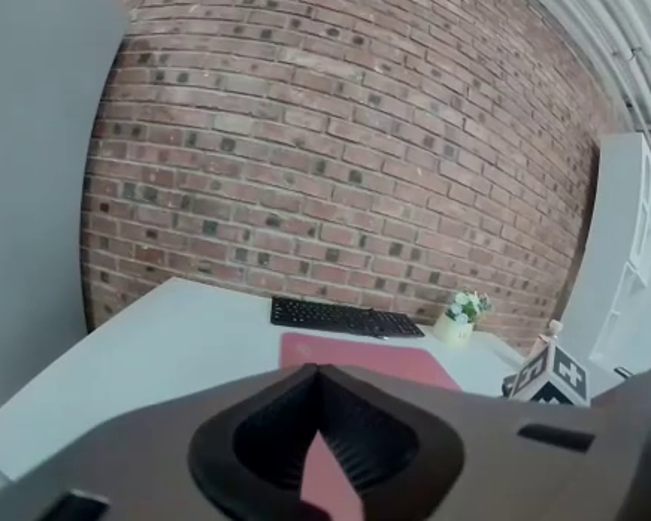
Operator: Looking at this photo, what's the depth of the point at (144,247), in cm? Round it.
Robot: 56 centimetres
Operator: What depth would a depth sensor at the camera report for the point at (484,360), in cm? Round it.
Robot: 58 centimetres
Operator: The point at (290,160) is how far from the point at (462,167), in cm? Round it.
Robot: 56 centimetres
